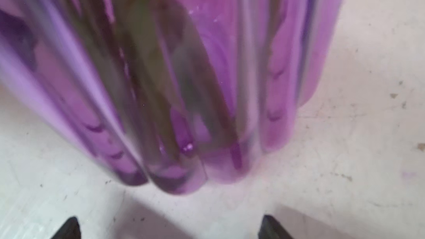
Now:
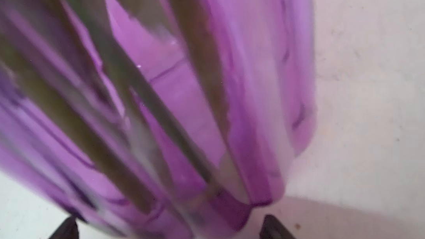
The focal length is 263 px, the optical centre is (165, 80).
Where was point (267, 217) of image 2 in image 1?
on the gripper
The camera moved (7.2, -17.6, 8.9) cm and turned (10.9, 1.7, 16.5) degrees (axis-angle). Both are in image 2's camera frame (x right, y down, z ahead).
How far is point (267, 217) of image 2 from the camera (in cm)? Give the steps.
In image 1: it moves with the camera, so can't triangulate
Estimated depth ~ 8.9 cm
